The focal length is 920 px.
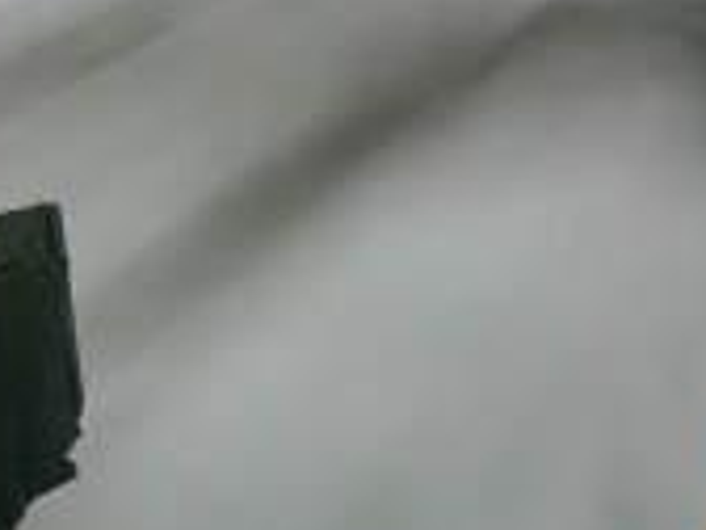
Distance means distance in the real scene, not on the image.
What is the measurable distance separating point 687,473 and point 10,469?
5.27 inches

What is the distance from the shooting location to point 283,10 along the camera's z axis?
0.919ft

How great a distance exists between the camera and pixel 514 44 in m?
0.276

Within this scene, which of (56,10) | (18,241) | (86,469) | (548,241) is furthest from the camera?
(56,10)

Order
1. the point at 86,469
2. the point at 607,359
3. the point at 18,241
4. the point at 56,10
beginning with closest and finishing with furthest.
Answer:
the point at 18,241
the point at 86,469
the point at 607,359
the point at 56,10

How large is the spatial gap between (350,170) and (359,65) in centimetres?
4.6

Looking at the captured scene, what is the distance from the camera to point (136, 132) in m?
0.234

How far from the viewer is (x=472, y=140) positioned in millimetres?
241

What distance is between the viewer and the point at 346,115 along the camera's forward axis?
245 mm

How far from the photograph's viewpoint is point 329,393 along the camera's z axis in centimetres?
18.1

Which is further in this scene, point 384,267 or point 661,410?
point 384,267

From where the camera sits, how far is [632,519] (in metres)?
0.166

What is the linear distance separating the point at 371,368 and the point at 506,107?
0.330 ft

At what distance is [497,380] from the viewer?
0.610ft

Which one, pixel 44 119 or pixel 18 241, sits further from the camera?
pixel 44 119

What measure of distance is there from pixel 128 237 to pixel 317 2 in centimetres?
11.5

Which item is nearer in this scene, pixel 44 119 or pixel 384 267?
pixel 384 267

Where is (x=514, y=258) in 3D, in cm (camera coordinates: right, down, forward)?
(3.8, -0.2, 21.1)

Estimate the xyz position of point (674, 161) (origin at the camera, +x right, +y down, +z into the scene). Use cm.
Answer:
(8.8, -2.8, 24.1)

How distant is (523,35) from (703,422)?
145 millimetres

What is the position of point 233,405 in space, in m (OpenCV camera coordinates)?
(-0.022, 0.027, 0.178)

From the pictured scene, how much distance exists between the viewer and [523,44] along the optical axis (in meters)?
0.277
